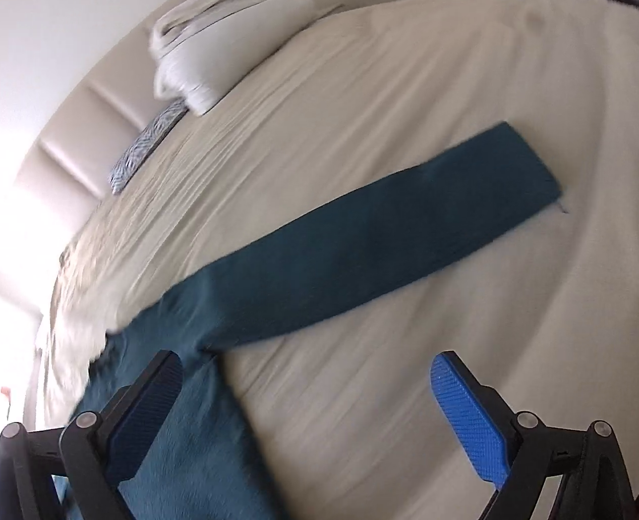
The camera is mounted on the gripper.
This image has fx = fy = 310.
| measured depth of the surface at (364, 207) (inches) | 11.0 |
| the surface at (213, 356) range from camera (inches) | 11.5 |
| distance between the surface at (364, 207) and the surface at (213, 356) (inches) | 8.1 |
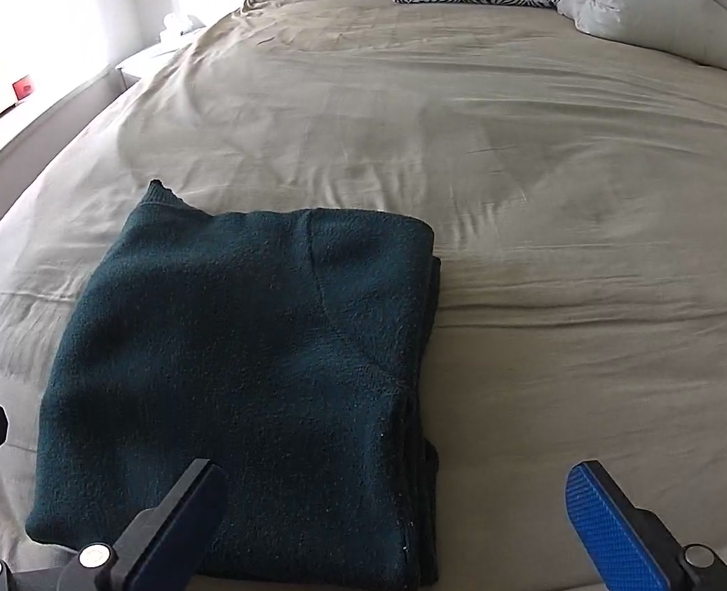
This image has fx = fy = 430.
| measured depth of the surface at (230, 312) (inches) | 11.0 |
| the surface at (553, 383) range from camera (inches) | 11.3 |
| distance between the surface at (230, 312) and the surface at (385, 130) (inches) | 15.0 |
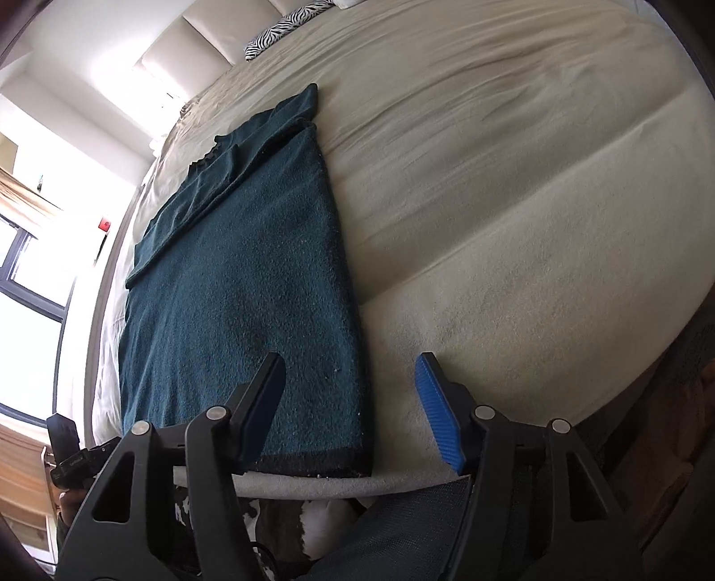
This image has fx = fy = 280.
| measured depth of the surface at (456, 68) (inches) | 8.7 |
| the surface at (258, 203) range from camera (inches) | 11.7 |
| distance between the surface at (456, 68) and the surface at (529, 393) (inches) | 12.7 |
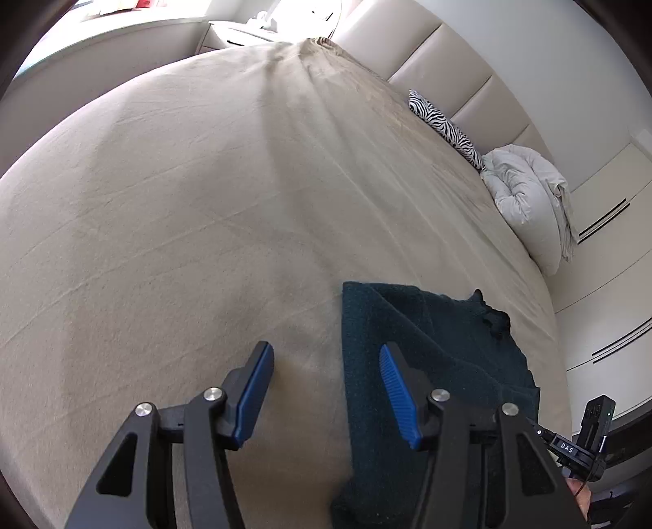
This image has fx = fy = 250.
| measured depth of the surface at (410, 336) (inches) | 7.0 |
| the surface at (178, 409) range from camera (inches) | 2.5 |
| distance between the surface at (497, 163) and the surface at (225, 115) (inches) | 54.7 |
